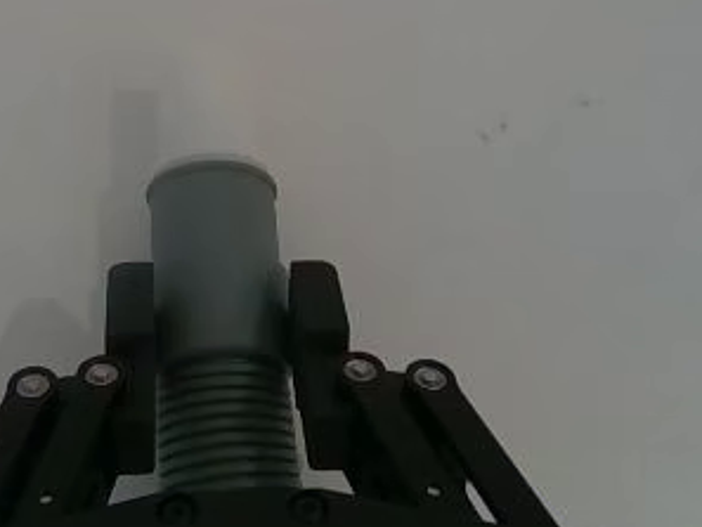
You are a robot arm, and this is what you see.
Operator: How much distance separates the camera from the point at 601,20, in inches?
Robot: It's roughly 9.8 inches from the lens.
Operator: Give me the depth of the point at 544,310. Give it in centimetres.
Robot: Maybe 20.6 centimetres.
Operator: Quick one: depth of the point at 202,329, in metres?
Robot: Approximately 0.166 metres.
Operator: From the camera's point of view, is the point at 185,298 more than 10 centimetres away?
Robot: Yes.
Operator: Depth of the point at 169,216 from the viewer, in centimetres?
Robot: About 17.7 centimetres from the camera.
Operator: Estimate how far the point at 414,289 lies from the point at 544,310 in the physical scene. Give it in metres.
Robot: Straight line: 0.028 metres.
